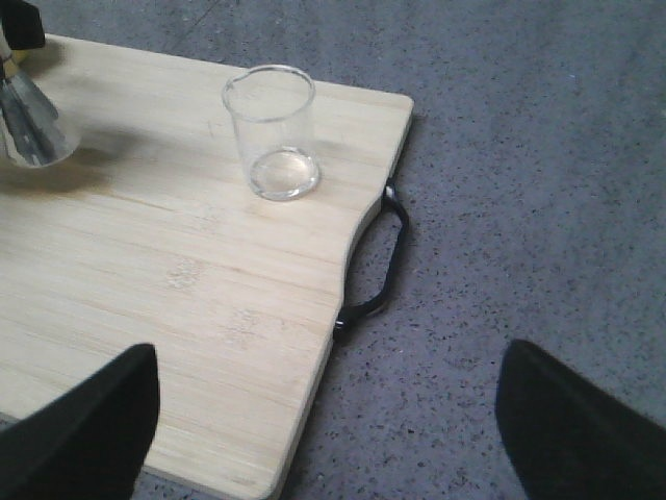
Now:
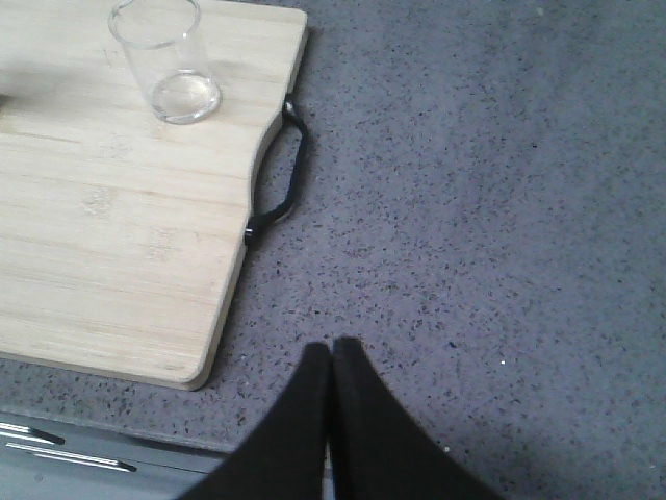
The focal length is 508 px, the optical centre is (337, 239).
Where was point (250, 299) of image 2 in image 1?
[333, 404]
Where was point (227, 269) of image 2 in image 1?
[313, 366]
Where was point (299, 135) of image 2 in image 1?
[397, 222]
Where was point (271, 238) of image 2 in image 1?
[360, 333]
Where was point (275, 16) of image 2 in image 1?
[380, 100]
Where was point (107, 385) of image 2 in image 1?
[164, 489]
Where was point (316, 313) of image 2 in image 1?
[410, 432]
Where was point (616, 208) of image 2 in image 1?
out of view
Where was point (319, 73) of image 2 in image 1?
[422, 160]
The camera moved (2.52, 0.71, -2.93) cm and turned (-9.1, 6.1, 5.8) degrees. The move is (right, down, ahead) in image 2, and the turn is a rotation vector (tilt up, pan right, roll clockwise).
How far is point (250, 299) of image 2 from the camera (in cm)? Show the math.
Match in image 1: (333, 404)
Lens distortion: small
Corrected for the turn = (333, 404) rotated by (9.1, -6.1, -5.8) degrees = (292, 321)
Disparity in x = 292 − 250 = 42 px
Pixels from centre = 292 − 337 = -45 px
Depth = (focal length × move right − pixels from centre × move ahead) / disparity = (508 × 2.52 − (-45) × (-2.93)) / 42 = (1280.16 − 131.85) / 42 = 1148.31 / 42 = 27.3 cm
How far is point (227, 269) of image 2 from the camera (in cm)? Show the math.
Match in image 1: (313, 366)
Lens distortion: small
Corrected for the turn = (313, 366) rotated by (9.1, -6.1, -5.8) degrees = (268, 288)
Disparity in x = 268 − 227 = 41 px
Pixels from centre = 268 − 337 = -69 px
Depth = (focal length × move right − pixels from centre × move ahead) / disparity = (508 × 2.52 − (-69) × (-2.93)) / 41 = (1280.16 − 202.17) / 41 = 1077.99 / 41 = 26.3 cm
